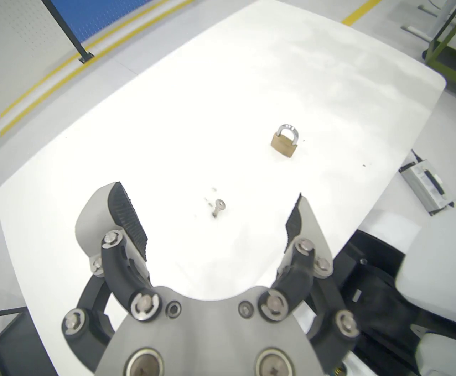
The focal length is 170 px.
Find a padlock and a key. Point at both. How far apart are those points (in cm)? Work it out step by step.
Padlock: at (285, 142), depth: about 28.9 cm
Key: at (217, 207), depth: about 28.9 cm
Difference across the image: about 16.0 cm
Depth difference = 28.9 - 28.9 = 0.0 cm
Total distance = sqrt(difference across the image^2 + depth difference^2) = sqrt(16.0^2 + 0.0^2) = 16.0 cm
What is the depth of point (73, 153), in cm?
38.0
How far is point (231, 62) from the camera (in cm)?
42.4
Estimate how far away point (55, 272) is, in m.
0.28
